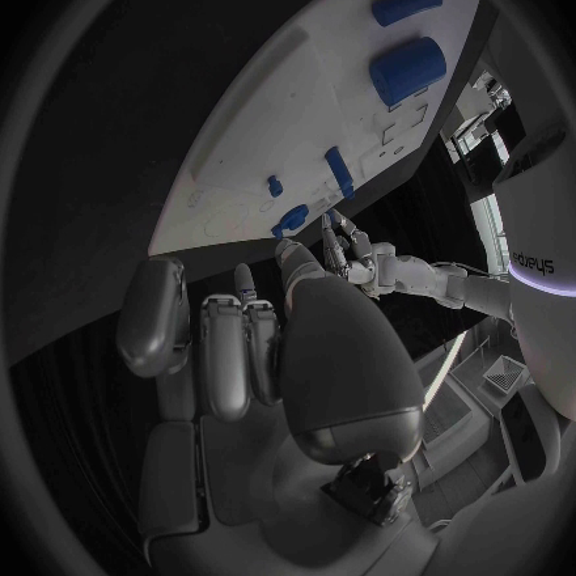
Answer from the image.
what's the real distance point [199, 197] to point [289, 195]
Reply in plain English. Measured in 3D, the distance from point [199, 197] to point [289, 195] is 141 millimeters.
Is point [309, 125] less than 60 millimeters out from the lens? no
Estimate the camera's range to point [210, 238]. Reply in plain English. Relative to the camera, point [210, 238] sits at a depth of 219 millimeters.
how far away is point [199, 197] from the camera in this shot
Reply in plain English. The depth of point [199, 197] is 141 millimeters.
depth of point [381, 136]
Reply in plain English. In camera coordinates, point [381, 136] has a depth of 167 millimeters.
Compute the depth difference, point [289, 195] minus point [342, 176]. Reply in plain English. Point [289, 195] is more remote from the camera than point [342, 176] by 86 millimeters.
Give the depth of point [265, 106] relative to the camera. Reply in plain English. Along the camera's viewing axis, point [265, 106] is 83 millimeters out.
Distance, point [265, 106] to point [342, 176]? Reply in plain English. The distance of point [265, 106] from point [342, 176] is about 104 millimeters.
